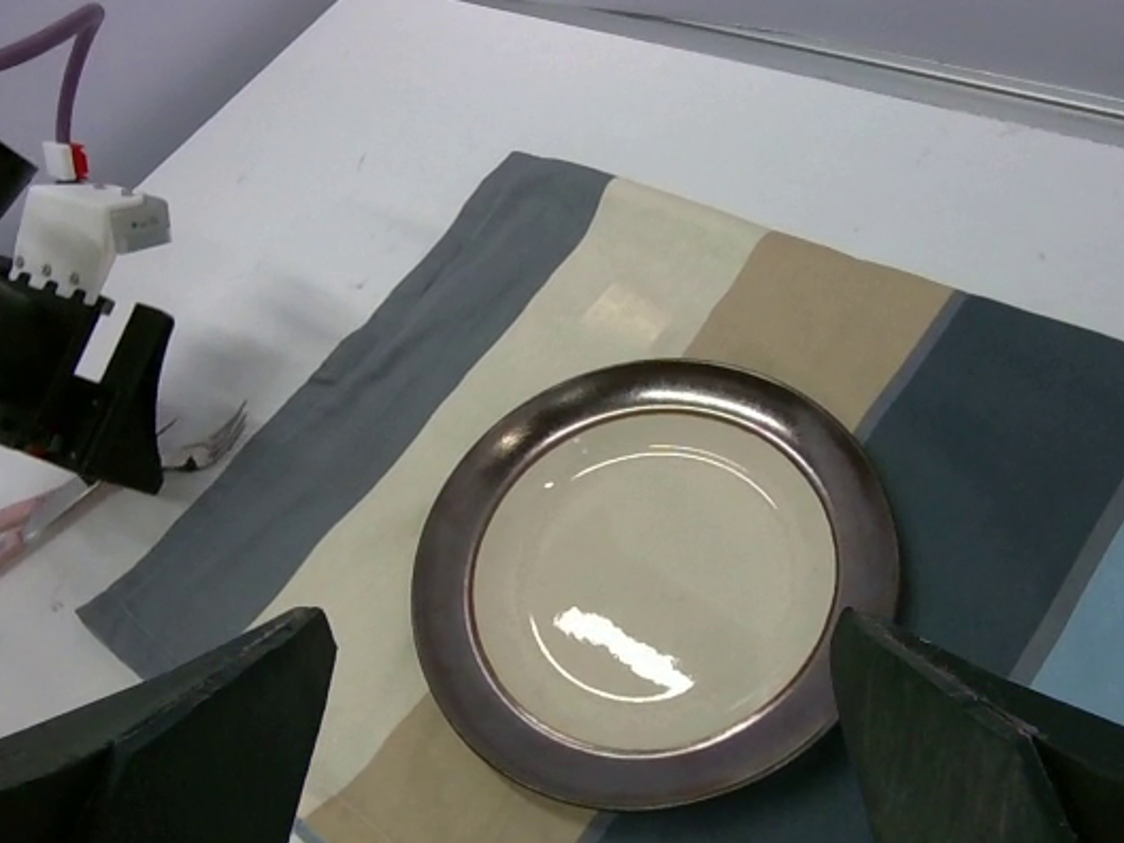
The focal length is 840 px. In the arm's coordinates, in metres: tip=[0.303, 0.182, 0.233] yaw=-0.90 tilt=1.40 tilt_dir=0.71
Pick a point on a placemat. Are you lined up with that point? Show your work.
Placemat: at (1067, 469)
Going straight down, the gripper lands at: (713, 838)
Error right in the image: about 0.172 m
Error up in the image: about 0.149 m
Image right, in the arm's axes = (cos(yaw), sin(yaw)) = (cos(-0.90), sin(-0.90)) = (0.622, -0.783)
Image up, in the arm's axes = (-sin(yaw), cos(yaw)) = (0.783, 0.622)
Move = error right * image right + error up * image up = 0.172 * (0.622, -0.783) + 0.149 * (0.783, 0.622) = (0.224, -0.042) m
Target = tip + move = (0.303, 0.182) + (0.224, -0.042) = (0.527, 0.140) m
Length of the move = sqrt(0.224^2 + (-0.042)^2) = 0.228 m
Lined up (within 0.02 m)? 0.228 >= 0.02, so no
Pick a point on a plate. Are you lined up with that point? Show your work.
Plate: at (648, 548)
Going straight down, the gripper lands at: (713, 838)
Error right in the image: about -0.020 m
Error up in the image: about 0.131 m
Image right, in the arm's axes = (cos(yaw), sin(yaw)) = (cos(-0.90), sin(-0.90)) = (0.622, -0.783)
Image up, in the arm's axes = (-sin(yaw), cos(yaw)) = (0.783, 0.622)
Move = error right * image right + error up * image up = -0.020 * (0.622, -0.783) + 0.131 * (0.783, 0.622) = (0.090, 0.097) m
Target = tip + move = (0.303, 0.182) + (0.090, 0.097) = (0.393, 0.279) m
Length of the move = sqrt(0.090^2 + 0.097^2) = 0.132 m
Lined up (within 0.02 m)? 0.132 >= 0.02, so no
